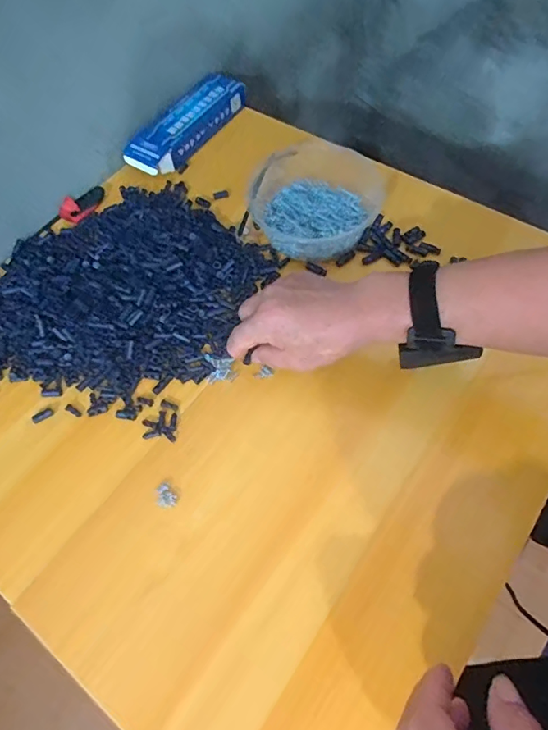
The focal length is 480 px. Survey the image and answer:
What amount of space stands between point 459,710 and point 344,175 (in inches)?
19.27

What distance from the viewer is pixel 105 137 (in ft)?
1.881

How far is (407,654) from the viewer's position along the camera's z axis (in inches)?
13.63

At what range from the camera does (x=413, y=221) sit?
0.532m

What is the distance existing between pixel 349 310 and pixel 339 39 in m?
0.711

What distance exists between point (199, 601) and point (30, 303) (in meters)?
0.330

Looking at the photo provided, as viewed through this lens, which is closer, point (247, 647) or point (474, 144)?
point (247, 647)

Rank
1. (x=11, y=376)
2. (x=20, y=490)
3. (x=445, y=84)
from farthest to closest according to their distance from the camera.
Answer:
(x=445, y=84)
(x=11, y=376)
(x=20, y=490)

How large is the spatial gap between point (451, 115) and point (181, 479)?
819mm

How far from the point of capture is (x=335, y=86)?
932 millimetres

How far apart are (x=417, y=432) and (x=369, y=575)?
128mm

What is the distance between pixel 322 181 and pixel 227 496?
0.362 m

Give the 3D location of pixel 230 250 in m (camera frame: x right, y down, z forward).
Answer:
(-0.048, -0.124, 0.520)

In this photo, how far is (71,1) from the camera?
48.9 cm

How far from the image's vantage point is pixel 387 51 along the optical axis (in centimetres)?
84.1

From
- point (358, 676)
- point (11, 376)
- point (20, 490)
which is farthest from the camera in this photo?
point (11, 376)

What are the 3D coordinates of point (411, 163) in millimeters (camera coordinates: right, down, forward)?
(287, -420, 1002)

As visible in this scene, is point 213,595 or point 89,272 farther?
point 89,272

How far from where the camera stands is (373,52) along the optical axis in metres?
0.853

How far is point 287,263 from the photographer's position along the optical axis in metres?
0.523

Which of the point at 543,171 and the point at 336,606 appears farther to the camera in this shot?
the point at 543,171

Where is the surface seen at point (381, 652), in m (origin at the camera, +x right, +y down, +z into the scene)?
(0.079, 0.210, 0.351)

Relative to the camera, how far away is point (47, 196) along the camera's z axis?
0.563 metres
